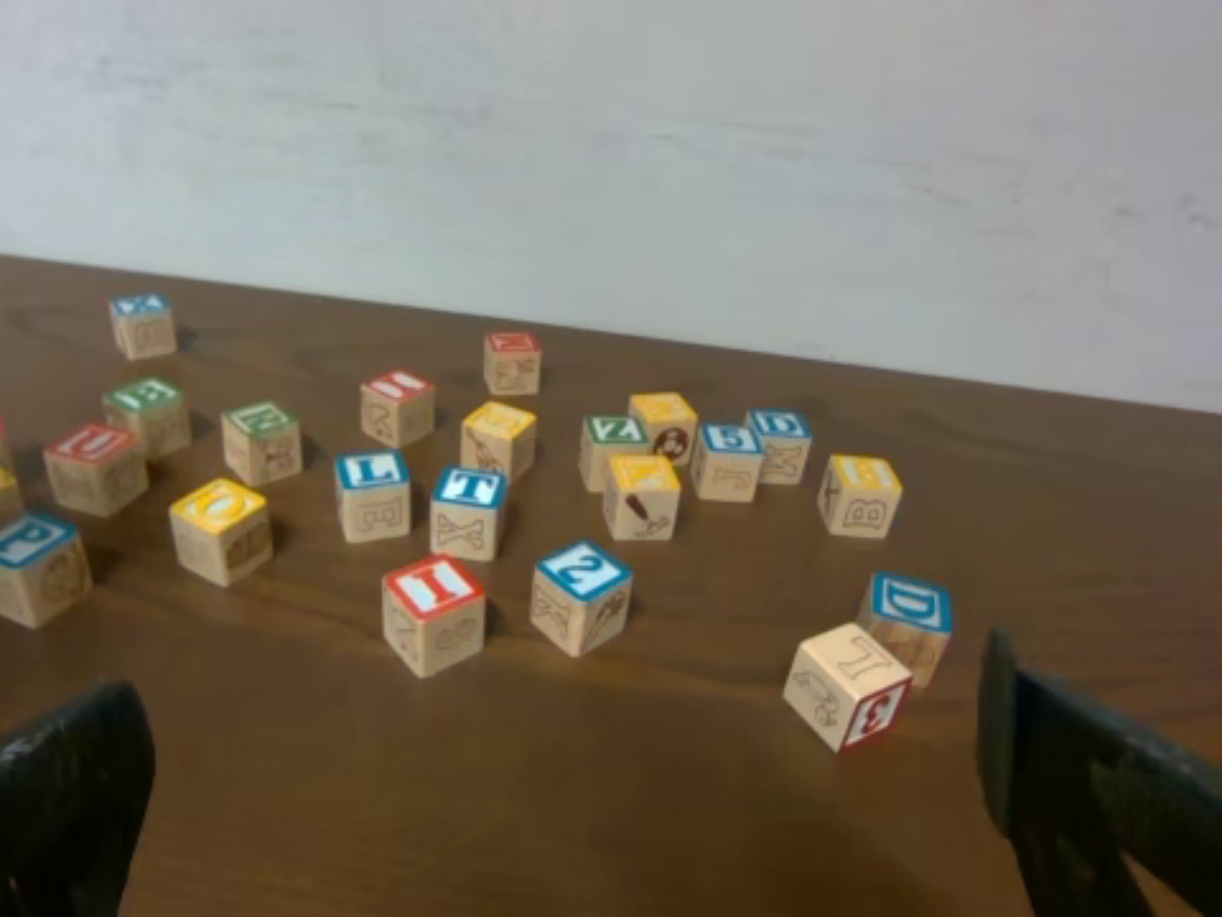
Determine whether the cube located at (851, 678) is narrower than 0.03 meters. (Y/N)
N.
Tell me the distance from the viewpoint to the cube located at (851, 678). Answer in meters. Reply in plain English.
The camera is 0.297 meters from the cube located at (851, 678).
